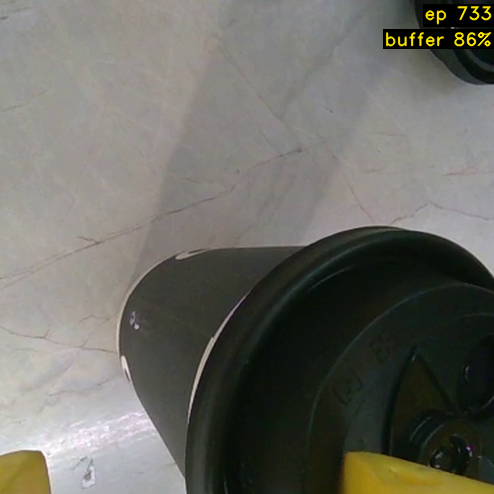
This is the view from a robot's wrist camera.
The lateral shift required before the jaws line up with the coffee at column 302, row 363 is 2.0cm right.
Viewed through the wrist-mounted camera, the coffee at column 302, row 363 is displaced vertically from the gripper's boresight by 1.8cm up.
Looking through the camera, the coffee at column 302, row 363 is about 9.4cm away.
